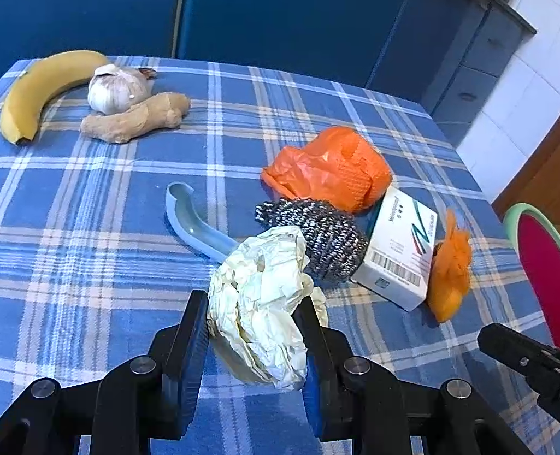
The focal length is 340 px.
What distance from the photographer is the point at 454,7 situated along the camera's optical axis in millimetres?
634

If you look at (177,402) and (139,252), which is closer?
(177,402)

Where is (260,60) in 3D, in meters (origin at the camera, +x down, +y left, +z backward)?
(-0.299, 0.032, -0.552)

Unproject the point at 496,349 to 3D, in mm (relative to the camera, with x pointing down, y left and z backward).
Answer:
(73, -131, -162)

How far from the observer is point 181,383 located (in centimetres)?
7.1

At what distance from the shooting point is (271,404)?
15.2cm

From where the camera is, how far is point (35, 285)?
14.9 cm

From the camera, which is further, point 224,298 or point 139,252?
point 139,252

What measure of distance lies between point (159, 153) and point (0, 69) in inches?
13.93

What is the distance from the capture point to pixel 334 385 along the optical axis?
0.243 feet

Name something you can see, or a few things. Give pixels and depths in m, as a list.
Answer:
- banana [43, 91]: 0.221 m
- table [43, 223]: 0.173 m

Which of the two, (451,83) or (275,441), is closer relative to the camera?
(275,441)

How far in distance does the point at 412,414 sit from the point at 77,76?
34.2 centimetres

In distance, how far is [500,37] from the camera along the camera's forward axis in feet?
2.693

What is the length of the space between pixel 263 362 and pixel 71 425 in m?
0.060

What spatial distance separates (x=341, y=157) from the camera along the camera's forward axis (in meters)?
0.220

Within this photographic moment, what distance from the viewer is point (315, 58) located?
0.606 m

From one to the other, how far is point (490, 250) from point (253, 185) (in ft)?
0.754
